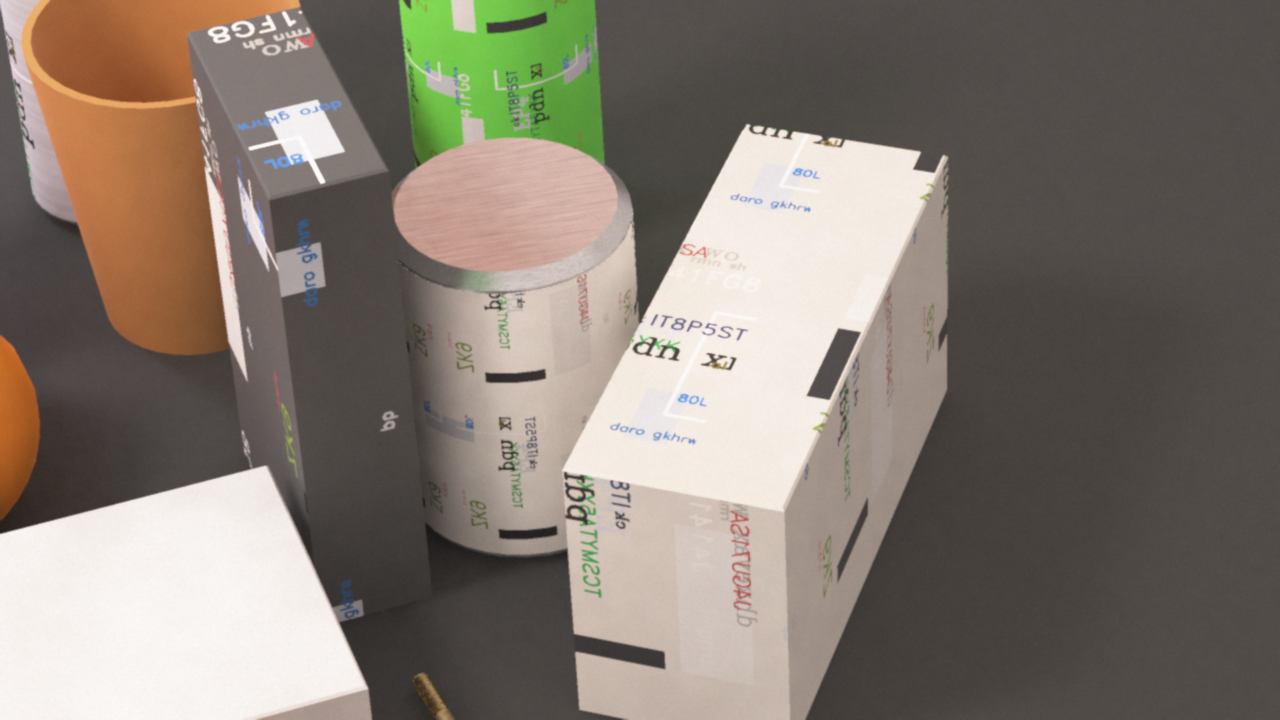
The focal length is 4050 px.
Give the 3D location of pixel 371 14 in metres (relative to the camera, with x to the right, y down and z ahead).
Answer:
(-0.097, -0.125, 1.468)

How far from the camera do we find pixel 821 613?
1.168 m

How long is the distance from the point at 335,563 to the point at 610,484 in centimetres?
11.7

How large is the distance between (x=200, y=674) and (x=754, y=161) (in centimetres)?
23.8

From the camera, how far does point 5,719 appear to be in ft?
3.665

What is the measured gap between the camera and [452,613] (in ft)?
3.984

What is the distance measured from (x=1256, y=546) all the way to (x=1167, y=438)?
2.21 inches

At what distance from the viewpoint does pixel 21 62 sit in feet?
4.384

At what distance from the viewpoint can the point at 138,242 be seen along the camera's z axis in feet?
4.210

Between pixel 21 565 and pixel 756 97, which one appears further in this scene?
pixel 756 97

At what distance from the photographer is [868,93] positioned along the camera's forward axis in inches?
55.74

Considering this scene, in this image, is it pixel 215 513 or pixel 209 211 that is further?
pixel 209 211

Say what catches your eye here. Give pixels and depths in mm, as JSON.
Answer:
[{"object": "bolt", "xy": [431, 698], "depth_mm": 1176}, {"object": "box", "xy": [759, 432], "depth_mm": 1129}]

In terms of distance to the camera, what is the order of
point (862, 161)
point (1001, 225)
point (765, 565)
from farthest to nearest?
1. point (1001, 225)
2. point (862, 161)
3. point (765, 565)

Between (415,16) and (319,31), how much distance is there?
17.5 cm

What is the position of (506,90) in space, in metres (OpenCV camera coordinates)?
(-0.043, -0.086, 1.295)

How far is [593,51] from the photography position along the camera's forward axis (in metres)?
1.314

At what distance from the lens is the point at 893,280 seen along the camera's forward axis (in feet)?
3.887
